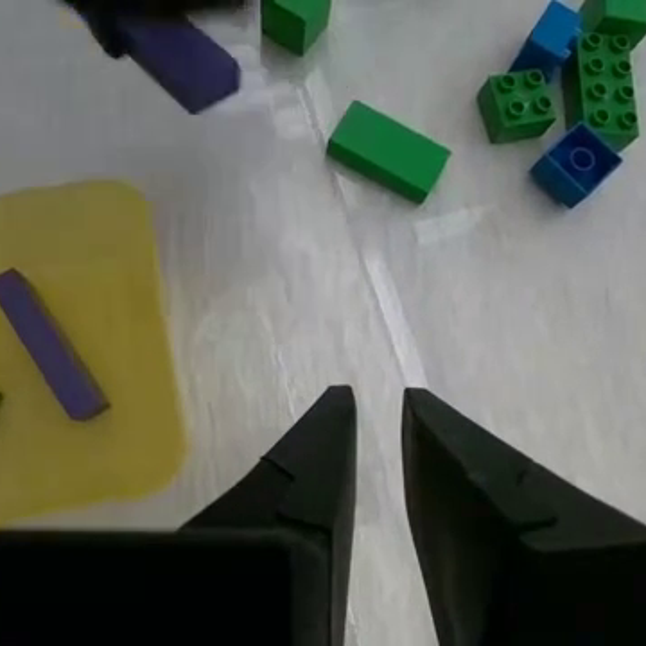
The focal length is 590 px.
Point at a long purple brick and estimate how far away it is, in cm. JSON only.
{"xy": [79, 395], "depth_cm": 26.3}
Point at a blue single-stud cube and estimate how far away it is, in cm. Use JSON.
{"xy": [578, 162], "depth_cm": 31.8}
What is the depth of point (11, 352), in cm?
28.6
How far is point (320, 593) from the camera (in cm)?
5.2
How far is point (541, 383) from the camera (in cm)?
30.8
